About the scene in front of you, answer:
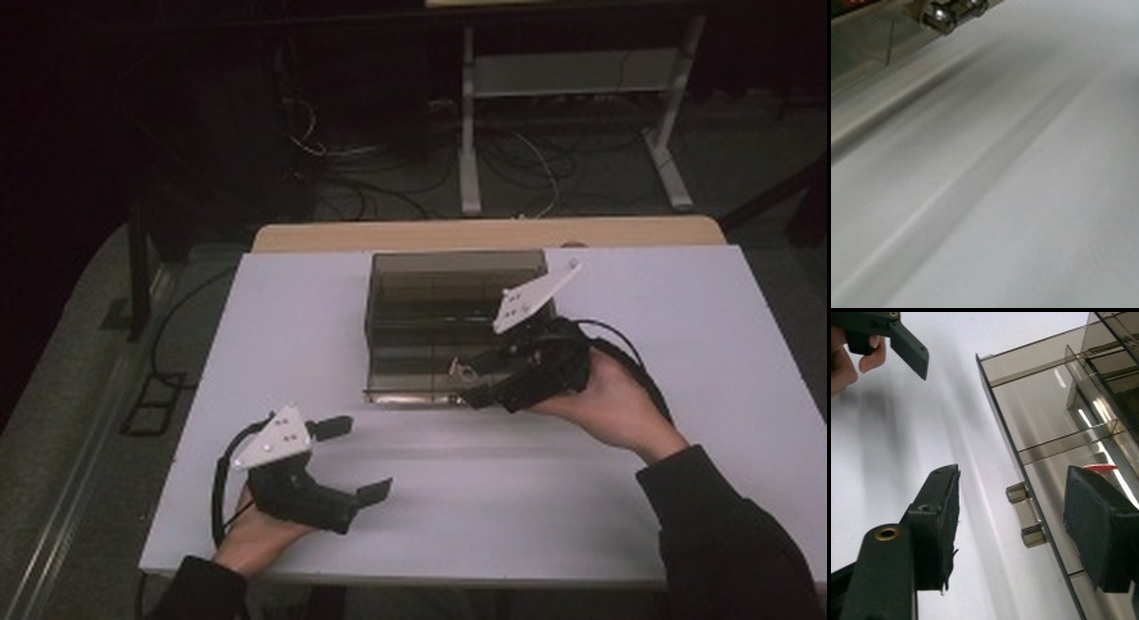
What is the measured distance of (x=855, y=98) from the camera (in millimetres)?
271

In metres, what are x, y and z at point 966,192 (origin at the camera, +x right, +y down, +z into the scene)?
(-0.009, 0.019, 0.230)

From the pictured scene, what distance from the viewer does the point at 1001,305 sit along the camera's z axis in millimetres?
185

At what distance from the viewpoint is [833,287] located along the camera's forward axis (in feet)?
0.58

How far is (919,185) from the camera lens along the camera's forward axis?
0.23 m

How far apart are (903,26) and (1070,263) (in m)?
0.12

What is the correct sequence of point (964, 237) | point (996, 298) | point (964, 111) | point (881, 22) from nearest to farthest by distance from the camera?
point (881, 22)
point (996, 298)
point (964, 237)
point (964, 111)

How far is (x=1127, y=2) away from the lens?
466 mm

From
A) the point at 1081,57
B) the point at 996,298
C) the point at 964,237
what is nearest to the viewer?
the point at 996,298

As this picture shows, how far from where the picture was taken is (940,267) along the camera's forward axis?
0.634 ft

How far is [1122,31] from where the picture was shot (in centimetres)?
41.4

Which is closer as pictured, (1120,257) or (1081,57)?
(1120,257)

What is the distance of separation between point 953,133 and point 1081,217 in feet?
0.27

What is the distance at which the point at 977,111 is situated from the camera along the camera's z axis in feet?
0.93

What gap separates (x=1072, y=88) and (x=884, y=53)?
184 millimetres

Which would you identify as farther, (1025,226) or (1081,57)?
(1081,57)

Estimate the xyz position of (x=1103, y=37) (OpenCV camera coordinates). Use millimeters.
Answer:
(96, -95, 397)

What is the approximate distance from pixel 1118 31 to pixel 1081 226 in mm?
240

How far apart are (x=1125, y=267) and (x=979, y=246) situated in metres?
0.07

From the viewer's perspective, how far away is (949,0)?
0.19m

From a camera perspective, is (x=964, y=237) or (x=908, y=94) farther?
(x=908, y=94)

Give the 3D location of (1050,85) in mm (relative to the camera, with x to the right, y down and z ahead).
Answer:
(44, -46, 324)

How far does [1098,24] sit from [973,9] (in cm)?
24.7
